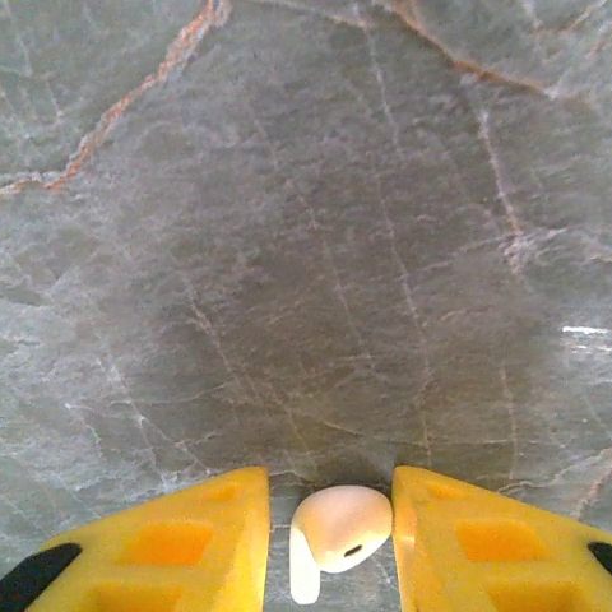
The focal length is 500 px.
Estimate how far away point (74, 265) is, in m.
0.082
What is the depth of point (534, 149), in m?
0.064
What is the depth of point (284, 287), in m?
0.078
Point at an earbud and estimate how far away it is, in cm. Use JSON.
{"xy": [341, 523], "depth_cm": 8.7}
